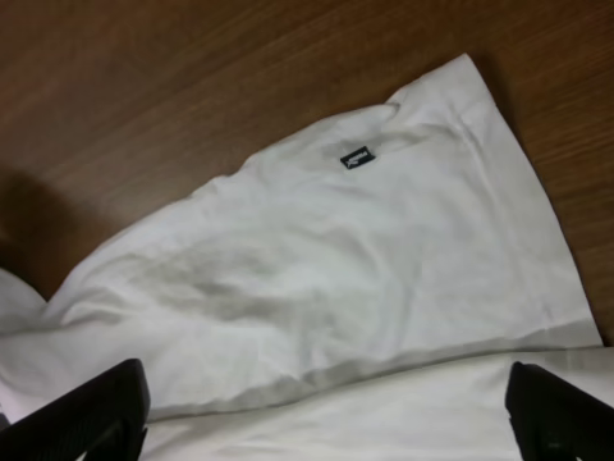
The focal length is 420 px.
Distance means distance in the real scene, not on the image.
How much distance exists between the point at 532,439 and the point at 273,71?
237 millimetres

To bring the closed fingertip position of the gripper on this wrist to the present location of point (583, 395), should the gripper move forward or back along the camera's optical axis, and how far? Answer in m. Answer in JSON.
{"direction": "back", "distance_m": 0.023}

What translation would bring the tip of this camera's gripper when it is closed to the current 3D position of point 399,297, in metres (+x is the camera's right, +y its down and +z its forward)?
(0.049, 0.005, 0.148)

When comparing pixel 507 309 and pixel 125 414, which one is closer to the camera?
pixel 125 414

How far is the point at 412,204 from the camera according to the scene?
0.767 feet

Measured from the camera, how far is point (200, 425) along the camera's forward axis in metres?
0.312

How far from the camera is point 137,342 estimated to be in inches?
12.88

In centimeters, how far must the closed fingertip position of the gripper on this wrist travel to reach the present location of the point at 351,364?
17.4

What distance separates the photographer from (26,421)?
6.8 centimetres

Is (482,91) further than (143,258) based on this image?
No

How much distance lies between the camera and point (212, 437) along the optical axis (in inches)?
12.15

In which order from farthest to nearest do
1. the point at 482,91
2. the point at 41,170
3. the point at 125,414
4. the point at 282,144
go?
the point at 41,170, the point at 282,144, the point at 482,91, the point at 125,414

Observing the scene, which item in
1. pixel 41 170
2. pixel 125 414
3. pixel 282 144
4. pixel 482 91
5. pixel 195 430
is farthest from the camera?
pixel 41 170

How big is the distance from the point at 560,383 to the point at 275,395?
0.234 metres

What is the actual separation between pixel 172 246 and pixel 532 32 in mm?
259

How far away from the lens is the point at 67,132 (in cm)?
33.2

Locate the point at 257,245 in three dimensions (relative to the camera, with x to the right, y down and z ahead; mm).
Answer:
(-32, 10, 276)

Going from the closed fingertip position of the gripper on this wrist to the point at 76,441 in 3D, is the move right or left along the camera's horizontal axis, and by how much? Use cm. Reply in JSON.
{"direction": "left", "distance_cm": 4.5}

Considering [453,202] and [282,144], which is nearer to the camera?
[453,202]

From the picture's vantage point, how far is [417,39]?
22.3 cm

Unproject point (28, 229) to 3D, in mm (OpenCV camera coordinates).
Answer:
(-232, -1, 362)

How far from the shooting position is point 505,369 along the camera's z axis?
8.77 inches

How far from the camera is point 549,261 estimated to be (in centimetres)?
20.8

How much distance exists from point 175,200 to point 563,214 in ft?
0.798

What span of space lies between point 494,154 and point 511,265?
6.1cm

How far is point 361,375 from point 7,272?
0.323 meters

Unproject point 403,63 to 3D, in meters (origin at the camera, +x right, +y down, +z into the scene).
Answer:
(0.054, -0.093, 0.228)
